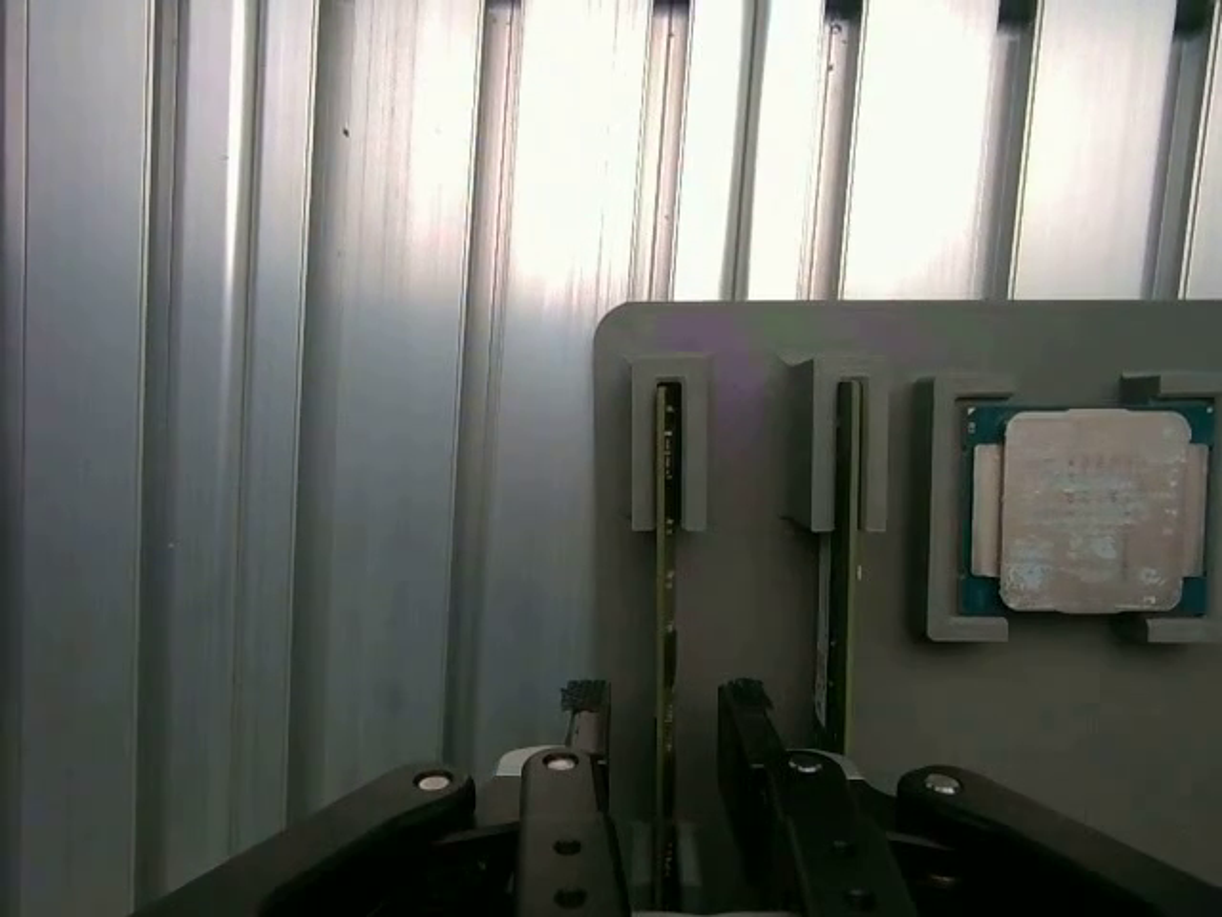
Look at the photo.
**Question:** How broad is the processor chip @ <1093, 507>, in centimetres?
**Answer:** 4.4 centimetres

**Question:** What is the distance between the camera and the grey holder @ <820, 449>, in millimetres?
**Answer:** 153 millimetres

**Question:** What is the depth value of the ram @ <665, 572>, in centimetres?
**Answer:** 15.7 centimetres

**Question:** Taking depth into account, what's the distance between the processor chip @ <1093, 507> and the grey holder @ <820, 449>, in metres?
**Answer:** 0.061 metres

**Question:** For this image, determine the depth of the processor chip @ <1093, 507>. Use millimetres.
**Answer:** 158 millimetres

